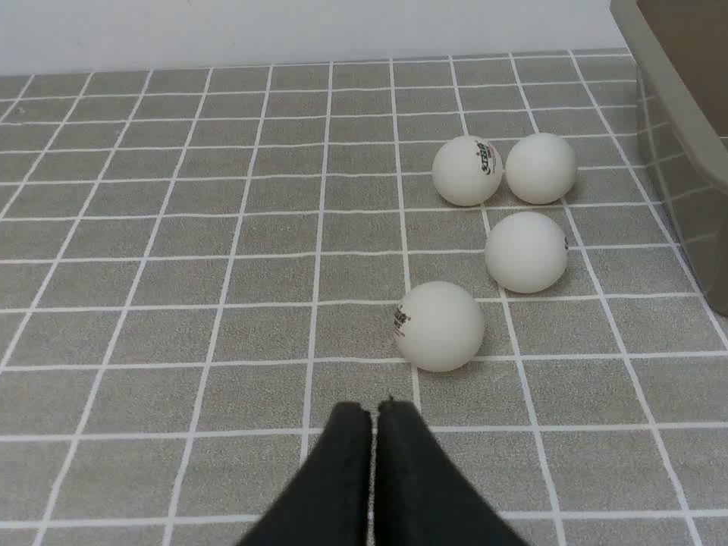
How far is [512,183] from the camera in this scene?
39.8cm

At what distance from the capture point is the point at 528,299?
341 mm

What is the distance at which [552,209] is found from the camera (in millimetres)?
396

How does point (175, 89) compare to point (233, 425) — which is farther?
point (175, 89)

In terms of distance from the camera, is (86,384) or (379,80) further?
(379,80)

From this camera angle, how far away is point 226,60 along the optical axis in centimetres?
53.8

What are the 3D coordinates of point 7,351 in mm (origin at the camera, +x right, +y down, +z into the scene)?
(-165, 36, 316)

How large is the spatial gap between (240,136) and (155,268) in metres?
0.135

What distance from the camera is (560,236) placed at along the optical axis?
330 mm

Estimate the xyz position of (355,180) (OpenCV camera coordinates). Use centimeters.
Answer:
(-0.5, -5.7, 41.9)

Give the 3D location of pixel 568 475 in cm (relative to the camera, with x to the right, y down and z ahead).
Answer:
(7.9, 7.9, 26.6)

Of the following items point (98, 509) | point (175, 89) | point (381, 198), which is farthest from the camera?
point (175, 89)

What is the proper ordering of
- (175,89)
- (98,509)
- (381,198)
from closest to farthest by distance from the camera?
(98,509)
(381,198)
(175,89)

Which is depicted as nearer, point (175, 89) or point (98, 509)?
point (98, 509)

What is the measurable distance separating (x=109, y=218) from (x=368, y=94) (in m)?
0.208

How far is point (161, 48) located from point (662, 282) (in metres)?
0.397

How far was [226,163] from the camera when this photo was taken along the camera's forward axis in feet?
1.418

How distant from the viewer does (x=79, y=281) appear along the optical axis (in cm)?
35.2

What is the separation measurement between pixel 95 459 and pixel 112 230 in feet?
0.499

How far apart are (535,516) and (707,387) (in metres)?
0.105

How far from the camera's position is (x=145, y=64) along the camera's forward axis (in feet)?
1.758

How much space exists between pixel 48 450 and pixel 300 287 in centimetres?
13.5

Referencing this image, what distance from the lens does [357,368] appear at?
307mm
